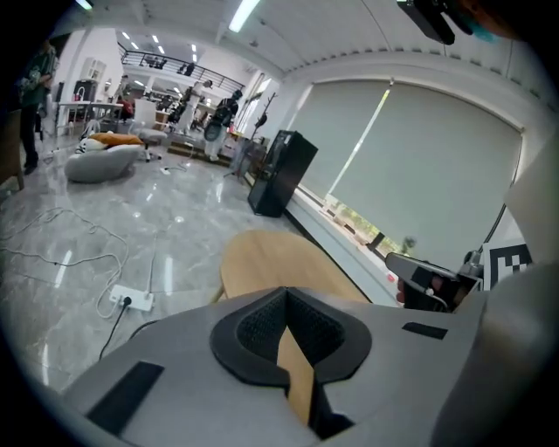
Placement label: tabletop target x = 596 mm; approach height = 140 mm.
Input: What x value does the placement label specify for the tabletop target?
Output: The label specifies an x value of 596 mm for the tabletop target.
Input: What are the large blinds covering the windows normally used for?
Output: Blocking out sunlight
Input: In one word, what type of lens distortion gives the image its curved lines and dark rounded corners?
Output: Fisheye
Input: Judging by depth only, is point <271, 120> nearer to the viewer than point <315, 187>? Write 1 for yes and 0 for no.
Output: 0
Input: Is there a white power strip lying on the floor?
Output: Yes, there is.
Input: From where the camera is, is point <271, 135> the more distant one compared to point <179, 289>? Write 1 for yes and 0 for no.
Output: 1
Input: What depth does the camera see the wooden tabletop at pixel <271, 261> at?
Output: 0.42m
